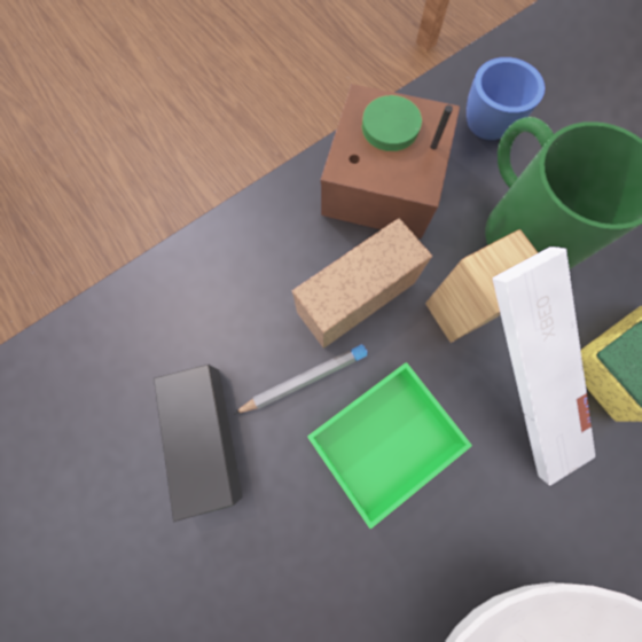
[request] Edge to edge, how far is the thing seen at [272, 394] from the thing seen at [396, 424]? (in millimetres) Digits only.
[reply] 23
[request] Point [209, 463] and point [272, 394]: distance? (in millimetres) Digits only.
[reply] 65
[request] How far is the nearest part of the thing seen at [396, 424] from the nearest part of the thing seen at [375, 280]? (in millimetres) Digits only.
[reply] 49
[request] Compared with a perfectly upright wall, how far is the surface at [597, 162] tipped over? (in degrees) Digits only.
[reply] 0
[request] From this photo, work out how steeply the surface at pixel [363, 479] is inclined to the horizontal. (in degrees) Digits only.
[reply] 0
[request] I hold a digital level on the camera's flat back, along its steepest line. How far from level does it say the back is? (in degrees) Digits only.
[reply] 15
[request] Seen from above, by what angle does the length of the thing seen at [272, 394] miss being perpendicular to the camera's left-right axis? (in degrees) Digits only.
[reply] 66
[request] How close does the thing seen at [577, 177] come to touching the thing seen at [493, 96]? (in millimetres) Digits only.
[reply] 26
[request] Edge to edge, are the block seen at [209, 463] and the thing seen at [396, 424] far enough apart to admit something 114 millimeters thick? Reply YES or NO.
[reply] NO
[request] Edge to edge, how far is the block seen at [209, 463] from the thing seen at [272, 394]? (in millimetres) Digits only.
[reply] 6
